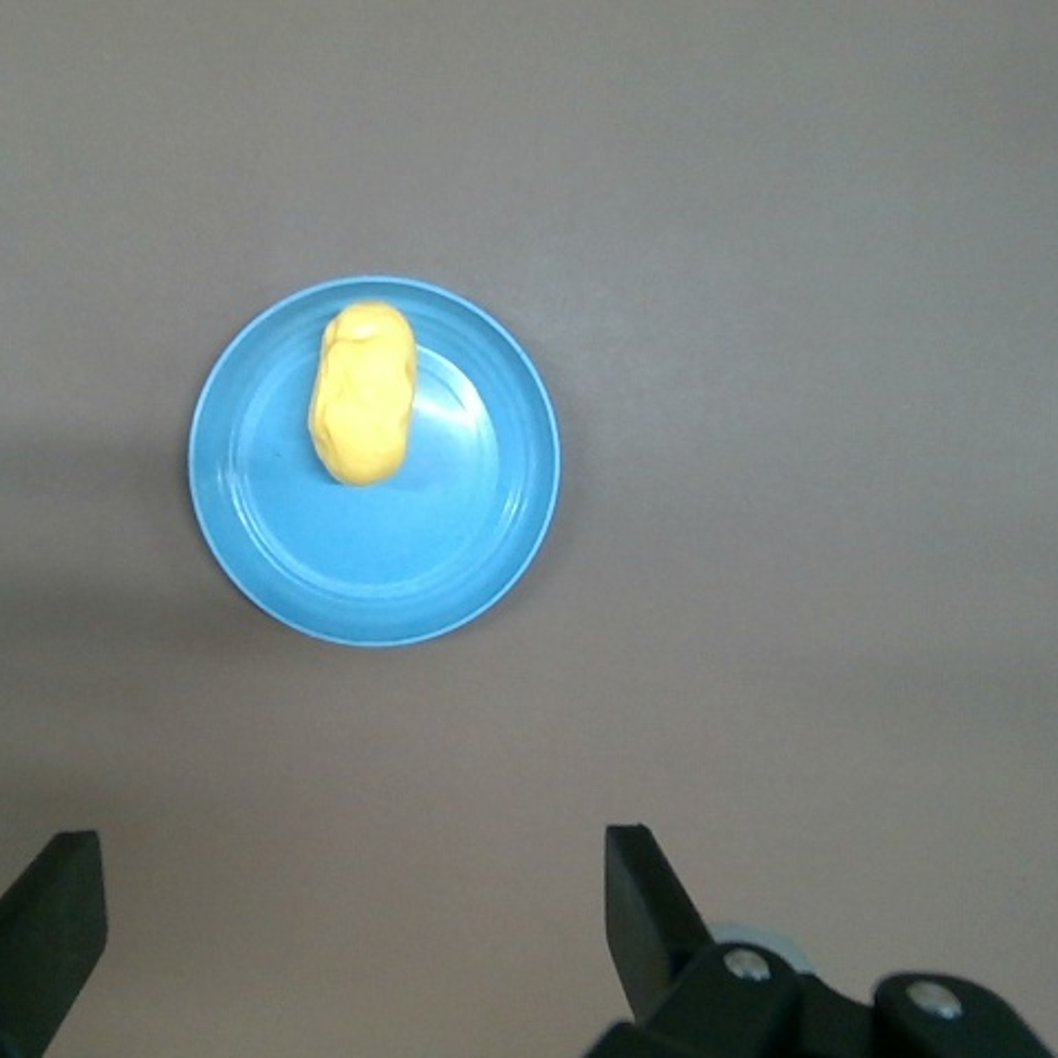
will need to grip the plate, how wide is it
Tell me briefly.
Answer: The true width of the plate is 19.7 cm.
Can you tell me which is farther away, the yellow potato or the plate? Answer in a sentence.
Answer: Of the yellow potato and the plate, the more remote from the camera is the plate.
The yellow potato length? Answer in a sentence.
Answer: At full length, the yellow potato measures close to 9.0 cm.
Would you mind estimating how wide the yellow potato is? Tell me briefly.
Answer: Edge to edge, the yellow potato spans 4.9 cm.
